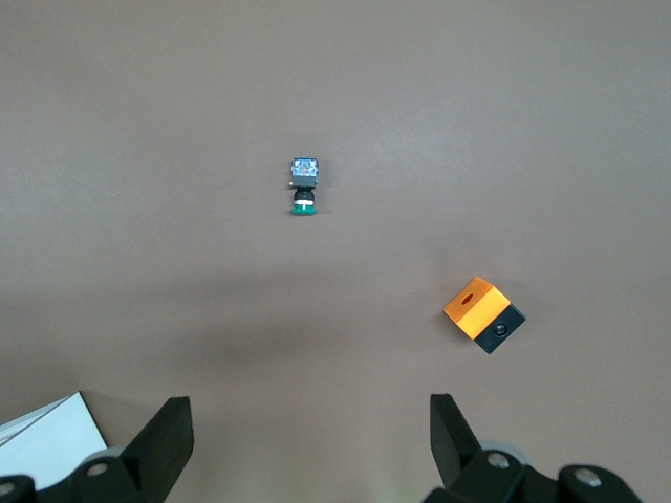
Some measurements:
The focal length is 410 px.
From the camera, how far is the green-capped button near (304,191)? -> From the lens, the green-capped button near (304,191) is about 576 millimeters away.
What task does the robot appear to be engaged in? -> The gripper appears to be positioned above a flat surface, possibly in preparation for picking up one of the small objects.
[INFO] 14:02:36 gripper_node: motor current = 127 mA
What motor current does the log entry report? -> 127 mA
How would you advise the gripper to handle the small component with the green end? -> It should be grasped gently by the sides of its body, avoiding pressure on the green end.
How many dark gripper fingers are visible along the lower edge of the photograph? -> Two dark gripper fingers are visible.
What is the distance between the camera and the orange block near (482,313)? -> The image puts the orange block near (482,313) at a depth of 537 millimeters.
